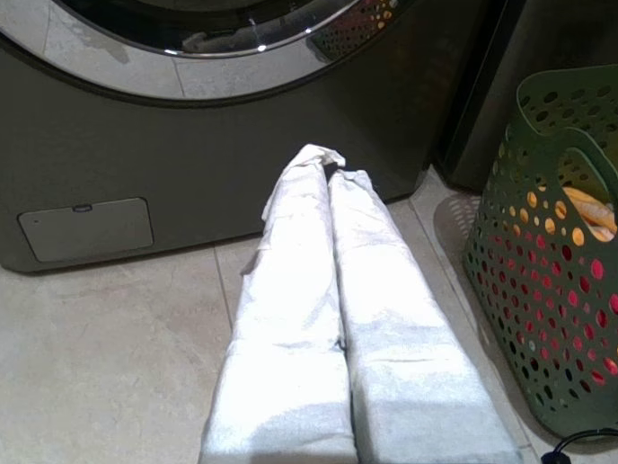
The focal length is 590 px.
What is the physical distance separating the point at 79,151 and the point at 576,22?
2.042 feet

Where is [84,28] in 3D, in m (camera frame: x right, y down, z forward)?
(-0.207, -0.188, 0.521)

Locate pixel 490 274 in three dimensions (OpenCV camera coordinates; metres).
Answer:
(0.241, 0.056, 0.801)

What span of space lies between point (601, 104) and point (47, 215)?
28.45 inches

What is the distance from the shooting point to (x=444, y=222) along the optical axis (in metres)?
0.96

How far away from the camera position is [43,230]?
72.9 centimetres

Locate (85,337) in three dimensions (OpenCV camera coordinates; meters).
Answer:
(-0.301, 0.141, 0.772)

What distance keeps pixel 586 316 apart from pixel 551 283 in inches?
2.38

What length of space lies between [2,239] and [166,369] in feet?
0.89

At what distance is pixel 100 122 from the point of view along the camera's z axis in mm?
620

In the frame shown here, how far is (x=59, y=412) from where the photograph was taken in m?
0.71

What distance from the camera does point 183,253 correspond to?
2.842ft

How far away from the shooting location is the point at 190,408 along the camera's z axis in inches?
28.81

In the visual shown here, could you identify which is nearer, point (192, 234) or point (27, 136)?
point (27, 136)

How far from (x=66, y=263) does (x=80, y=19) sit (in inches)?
15.36

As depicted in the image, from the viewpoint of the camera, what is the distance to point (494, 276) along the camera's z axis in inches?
31.12

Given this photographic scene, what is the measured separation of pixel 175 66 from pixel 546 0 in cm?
45.4

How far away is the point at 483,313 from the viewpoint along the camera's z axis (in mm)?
859

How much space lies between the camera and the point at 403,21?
25.95 inches
